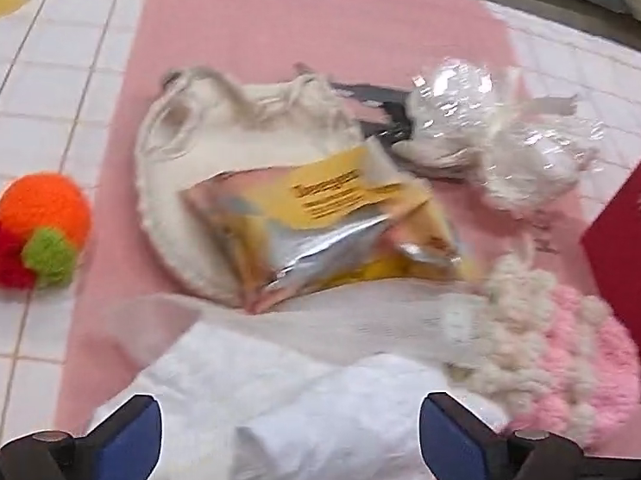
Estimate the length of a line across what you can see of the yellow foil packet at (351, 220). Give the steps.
Actual size ≈ 9.4 cm
Opposite edges: (218, 241), (439, 207)
Size in the image = √((439 - 218)² + (241 - 207)²) = 224 px
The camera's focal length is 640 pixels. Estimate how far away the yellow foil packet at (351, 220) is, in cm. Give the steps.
Distance from the camera = focal length · actual size / size in the image = 640 · 9.4 / 224 = 26.9 cm
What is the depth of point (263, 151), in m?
0.331
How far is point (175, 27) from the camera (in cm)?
39.3
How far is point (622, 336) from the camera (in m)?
0.272
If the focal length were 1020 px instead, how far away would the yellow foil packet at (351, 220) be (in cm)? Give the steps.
Distance from the camera = focal length · actual size / size in the image = 1020 · 9.4 / 224 = 42.8 cm
